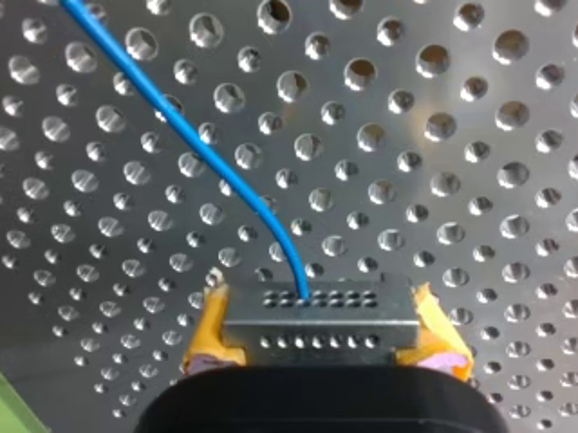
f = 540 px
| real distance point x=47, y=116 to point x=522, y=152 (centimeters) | 14.8 |
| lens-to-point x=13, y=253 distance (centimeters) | 21.8 |
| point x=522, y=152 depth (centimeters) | 16.0 |
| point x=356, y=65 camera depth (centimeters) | 15.6 |
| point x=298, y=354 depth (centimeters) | 11.5 |
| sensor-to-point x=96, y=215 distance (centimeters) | 20.1 |
